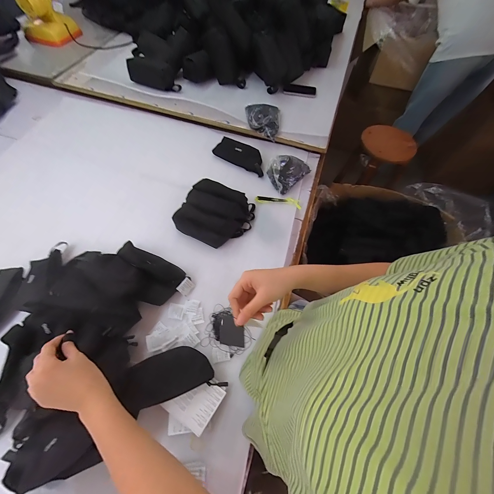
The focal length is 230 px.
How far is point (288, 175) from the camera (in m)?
0.800
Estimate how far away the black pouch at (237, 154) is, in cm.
88.3
